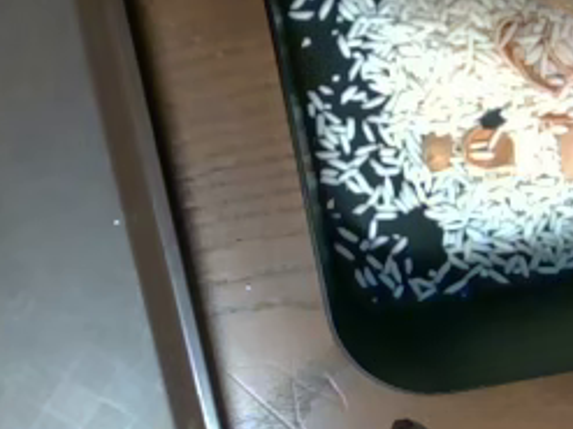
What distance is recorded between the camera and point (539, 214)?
227mm

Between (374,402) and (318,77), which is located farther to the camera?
(374,402)

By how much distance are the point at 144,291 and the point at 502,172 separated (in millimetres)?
106

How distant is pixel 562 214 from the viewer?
8.98 inches

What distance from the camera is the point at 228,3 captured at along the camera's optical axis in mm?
208

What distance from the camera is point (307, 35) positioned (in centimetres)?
21.1

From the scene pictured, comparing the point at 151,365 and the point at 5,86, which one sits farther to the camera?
the point at 151,365

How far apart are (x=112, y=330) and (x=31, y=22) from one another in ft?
0.307

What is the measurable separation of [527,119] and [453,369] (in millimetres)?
71

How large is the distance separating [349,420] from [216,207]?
0.258 feet

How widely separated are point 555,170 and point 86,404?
15.2 cm

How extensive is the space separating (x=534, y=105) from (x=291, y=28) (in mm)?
68

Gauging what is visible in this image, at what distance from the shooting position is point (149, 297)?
0.221 metres

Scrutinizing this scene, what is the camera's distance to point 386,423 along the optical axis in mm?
241

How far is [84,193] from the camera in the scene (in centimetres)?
21.3

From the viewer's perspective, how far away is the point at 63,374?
0.224m

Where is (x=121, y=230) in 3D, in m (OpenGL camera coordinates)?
(-0.048, -0.005, -0.216)

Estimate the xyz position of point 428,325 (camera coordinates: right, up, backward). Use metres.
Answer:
(0.039, -0.032, -0.224)

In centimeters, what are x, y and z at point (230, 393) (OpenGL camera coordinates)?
(-1.8, -5.6, -23.6)

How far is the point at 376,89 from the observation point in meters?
0.216

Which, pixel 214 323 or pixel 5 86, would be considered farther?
pixel 214 323
